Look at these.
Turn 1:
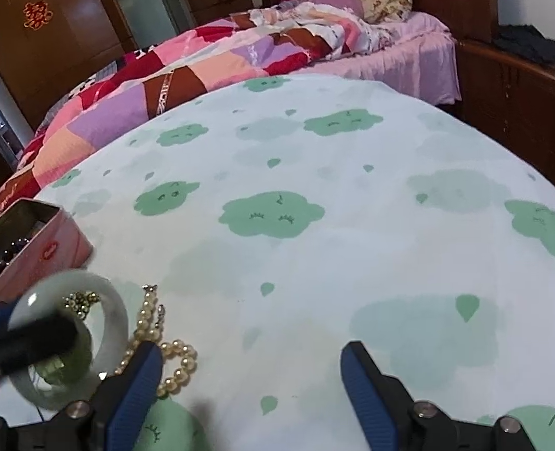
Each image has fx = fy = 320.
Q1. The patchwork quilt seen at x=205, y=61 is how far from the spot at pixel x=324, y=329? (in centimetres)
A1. 102.3 centimeters

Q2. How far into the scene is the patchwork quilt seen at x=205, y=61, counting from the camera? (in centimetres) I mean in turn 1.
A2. 93.3 centimeters

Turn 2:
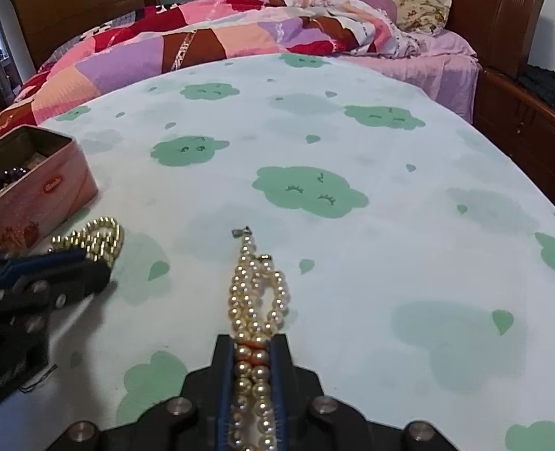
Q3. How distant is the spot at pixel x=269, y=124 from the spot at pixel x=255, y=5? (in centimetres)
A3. 118.1 centimeters

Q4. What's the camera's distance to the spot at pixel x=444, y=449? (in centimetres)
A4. 5.3 centimeters

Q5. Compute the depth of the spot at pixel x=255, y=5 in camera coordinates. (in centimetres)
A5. 109.1 centimeters

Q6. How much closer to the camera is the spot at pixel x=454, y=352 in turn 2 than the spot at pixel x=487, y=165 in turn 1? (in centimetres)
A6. 7.1 centimeters

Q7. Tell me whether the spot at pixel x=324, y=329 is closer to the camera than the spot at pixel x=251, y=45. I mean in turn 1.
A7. Yes

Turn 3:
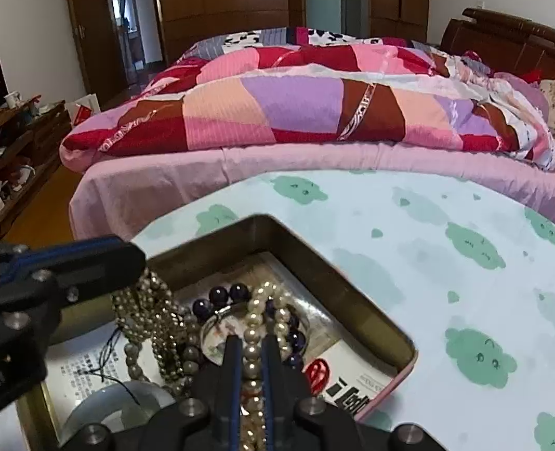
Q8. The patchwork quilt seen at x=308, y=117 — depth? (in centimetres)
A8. 75.2 centimeters

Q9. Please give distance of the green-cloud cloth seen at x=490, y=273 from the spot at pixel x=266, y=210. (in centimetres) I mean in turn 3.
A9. 22.1 centimeters

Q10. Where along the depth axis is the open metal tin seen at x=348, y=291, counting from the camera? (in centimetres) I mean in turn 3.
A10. 18.8 centimeters

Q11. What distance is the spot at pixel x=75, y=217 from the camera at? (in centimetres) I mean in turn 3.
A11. 74.1 centimeters

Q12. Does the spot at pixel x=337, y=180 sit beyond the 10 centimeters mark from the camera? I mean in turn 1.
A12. Yes

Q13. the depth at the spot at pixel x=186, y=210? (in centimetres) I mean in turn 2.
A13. 19.0 centimeters

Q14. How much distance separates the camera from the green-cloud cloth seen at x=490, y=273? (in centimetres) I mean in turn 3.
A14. 24.4 centimeters

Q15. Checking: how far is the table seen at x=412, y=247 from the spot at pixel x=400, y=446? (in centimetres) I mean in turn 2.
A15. 11.3 centimeters

